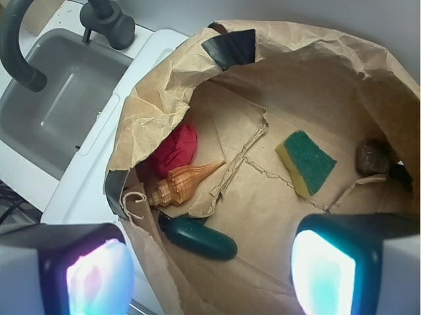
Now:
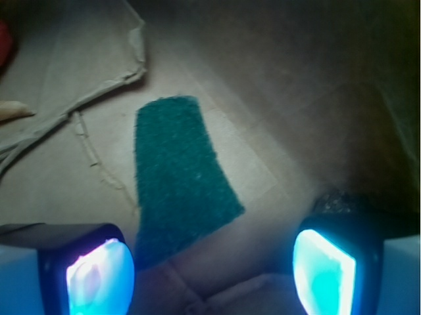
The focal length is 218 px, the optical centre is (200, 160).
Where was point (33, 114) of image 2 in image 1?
[225, 162]
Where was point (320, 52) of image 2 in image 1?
[336, 95]
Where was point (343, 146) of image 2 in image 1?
[357, 123]
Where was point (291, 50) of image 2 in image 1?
[324, 97]
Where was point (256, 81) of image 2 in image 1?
[311, 111]
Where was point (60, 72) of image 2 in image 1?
[227, 140]
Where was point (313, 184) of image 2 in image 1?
[352, 143]
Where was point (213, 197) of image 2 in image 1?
[325, 160]
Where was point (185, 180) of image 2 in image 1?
[313, 158]
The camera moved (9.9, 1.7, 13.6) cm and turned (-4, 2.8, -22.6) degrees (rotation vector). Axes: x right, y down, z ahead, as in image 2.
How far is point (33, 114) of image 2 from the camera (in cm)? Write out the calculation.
In image 1: (225, 162)
Lens distortion: too large to triangulate
Depth by eye: about 10.2 cm
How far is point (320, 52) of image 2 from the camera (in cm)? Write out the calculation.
In image 1: (336, 95)
Lens distortion: too large to triangulate
Depth by eye: about 8.1 cm
